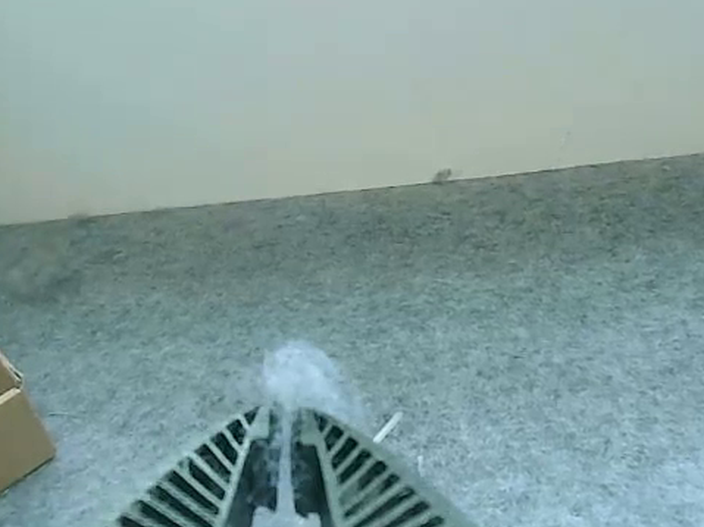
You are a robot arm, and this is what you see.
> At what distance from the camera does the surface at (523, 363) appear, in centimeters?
29.9
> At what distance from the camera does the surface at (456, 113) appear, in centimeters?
43.6
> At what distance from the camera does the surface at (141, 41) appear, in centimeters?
42.3
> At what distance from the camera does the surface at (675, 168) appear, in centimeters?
42.3
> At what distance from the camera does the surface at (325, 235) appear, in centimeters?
42.0
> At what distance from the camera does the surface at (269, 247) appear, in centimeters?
41.7
